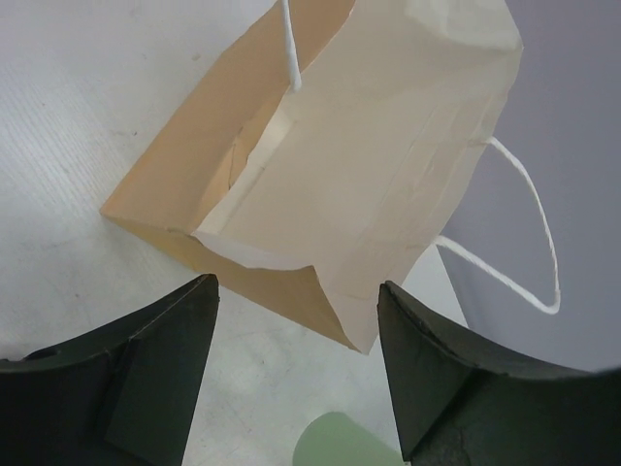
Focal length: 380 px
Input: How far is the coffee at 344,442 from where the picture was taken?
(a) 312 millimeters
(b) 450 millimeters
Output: (b)
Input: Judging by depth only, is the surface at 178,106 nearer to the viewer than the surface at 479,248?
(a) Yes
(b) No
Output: (a)
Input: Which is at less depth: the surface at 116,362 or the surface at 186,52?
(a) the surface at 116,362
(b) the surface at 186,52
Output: (a)
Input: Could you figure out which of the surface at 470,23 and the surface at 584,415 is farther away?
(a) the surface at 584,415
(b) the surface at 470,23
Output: (b)
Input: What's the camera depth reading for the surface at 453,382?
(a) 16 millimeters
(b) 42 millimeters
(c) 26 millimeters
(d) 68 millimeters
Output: (d)
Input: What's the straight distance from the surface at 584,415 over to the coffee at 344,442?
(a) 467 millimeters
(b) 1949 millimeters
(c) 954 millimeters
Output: (a)
